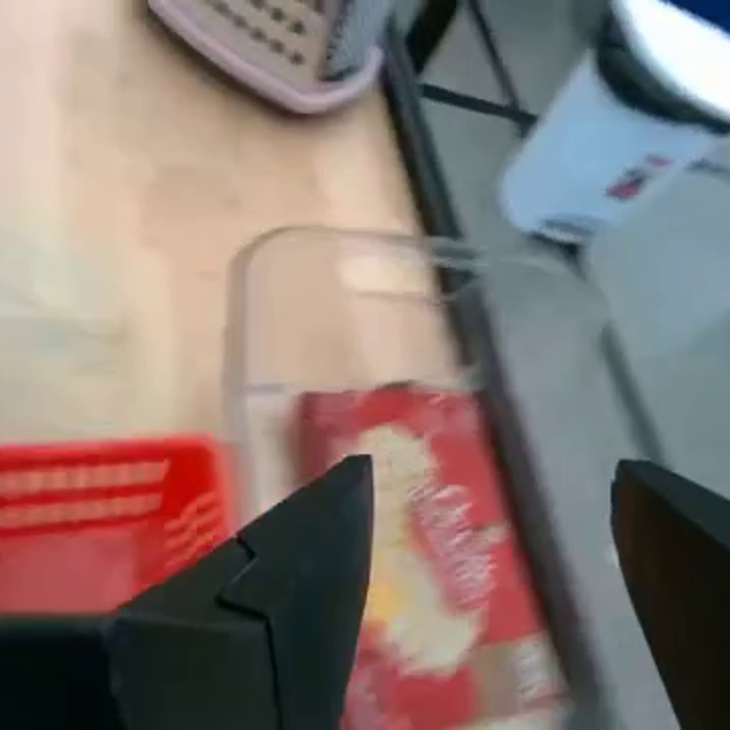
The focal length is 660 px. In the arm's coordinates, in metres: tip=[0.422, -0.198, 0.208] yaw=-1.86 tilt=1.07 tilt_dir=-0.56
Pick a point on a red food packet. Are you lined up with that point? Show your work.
Red food packet: at (457, 666)
Spot straight below the gripper: (226, 694)
Gap right in the image ≈ 0.095 m
Gap up in the image ≈ 0.017 m
Image right, in the arm's axes = (cos(yaw), sin(yaw)) = (cos(-1.86), sin(-1.86)) = (-0.285, -0.958)
Image up, in the arm's axes = (-sin(yaw), cos(yaw)) = (0.958, -0.285)
Move = gap right * image right + gap up * image up = 0.095 * (-0.285, -0.958) + 0.017 * (0.958, -0.285) = (-0.011, -0.096) m
Target = tip + move = (0.422, -0.198) + (-0.011, -0.096) = (0.411, -0.294) m
Distance to move = sqrt((-0.011)^2 + (-0.096)^2) = 0.097 m
Lined up (within 0.02 m)? 0.097 >= 0.02, so no
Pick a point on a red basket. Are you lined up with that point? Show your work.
Red basket: at (33, 528)
Spot straight below the gripper: (226, 694)
Gap right in the image ≈ -0.084 m
Gap up in the image ≈ 0.046 m
Image right, in the arm's axes = (cos(yaw), sin(yaw)) = (cos(-1.86), sin(-1.86)) = (-0.285, -0.958)
Image up, in the arm's axes = (-sin(yaw), cos(yaw)) = (0.958, -0.285)
Move = gap right * image right + gap up * image up = -0.084 * (-0.285, -0.958) + 0.046 * (0.958, -0.285) = (0.068, 0.067) m
Target = tip + move = (0.422, -0.198) + (0.068, 0.067) = (0.490, -0.131) m
Distance to move = sqrt(0.068^2 + 0.067^2) = 0.095 m
Lined up (within 0.02 m)? 0.095 >= 0.02, so no
